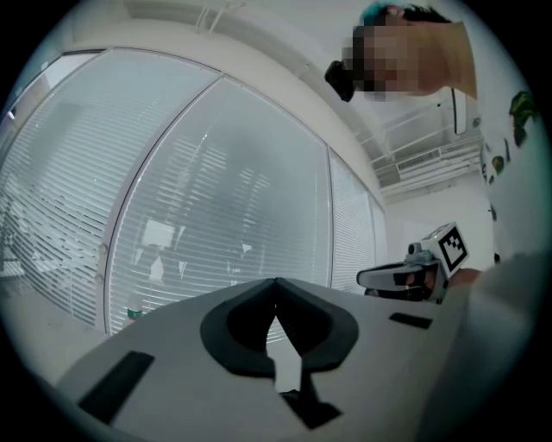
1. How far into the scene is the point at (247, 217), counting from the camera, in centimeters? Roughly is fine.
53 centimeters.
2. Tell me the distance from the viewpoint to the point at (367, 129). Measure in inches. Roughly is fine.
66 inches.
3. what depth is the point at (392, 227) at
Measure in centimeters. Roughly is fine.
210 centimeters.
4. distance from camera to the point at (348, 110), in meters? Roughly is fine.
1.51 meters.
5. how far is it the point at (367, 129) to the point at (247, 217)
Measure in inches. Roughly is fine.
101 inches.
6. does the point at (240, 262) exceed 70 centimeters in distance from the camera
Nope.
